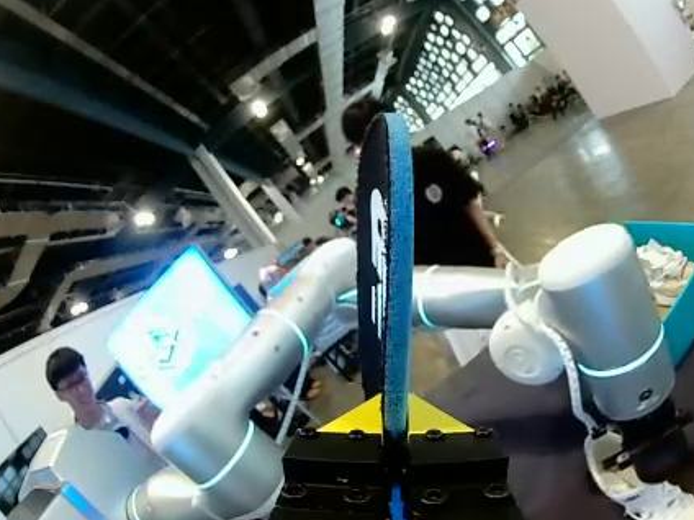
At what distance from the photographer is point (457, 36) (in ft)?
21.082

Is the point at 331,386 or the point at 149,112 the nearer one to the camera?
the point at 331,386

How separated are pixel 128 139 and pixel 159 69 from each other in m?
1.282

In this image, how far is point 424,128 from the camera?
7.458 m

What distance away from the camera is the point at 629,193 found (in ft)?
7.734

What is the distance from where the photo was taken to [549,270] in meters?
0.263

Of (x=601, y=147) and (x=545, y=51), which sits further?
(x=545, y=51)

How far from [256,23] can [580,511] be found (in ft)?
21.345

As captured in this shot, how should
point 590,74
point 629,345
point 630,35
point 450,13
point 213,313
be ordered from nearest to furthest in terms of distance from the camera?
point 629,345, point 213,313, point 630,35, point 590,74, point 450,13

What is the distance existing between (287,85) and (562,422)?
737.3 cm

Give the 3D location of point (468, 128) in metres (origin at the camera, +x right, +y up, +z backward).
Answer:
(2.677, 3.023, -7.061)

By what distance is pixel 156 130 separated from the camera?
5095 mm

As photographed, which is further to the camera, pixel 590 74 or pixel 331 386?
pixel 590 74

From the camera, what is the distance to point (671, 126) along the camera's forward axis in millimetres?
2497

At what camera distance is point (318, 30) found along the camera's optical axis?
17.505 ft

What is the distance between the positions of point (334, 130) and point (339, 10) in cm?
309.9

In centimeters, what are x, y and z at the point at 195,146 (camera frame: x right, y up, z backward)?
(-313.2, 228.2, -627.7)

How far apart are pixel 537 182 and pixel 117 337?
5.481 meters

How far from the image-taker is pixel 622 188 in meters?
2.519

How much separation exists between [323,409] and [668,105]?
6133 millimetres

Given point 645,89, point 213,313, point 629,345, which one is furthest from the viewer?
point 645,89

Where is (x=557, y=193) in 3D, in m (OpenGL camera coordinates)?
(2.600, 0.862, -3.684)

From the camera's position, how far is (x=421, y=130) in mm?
7514
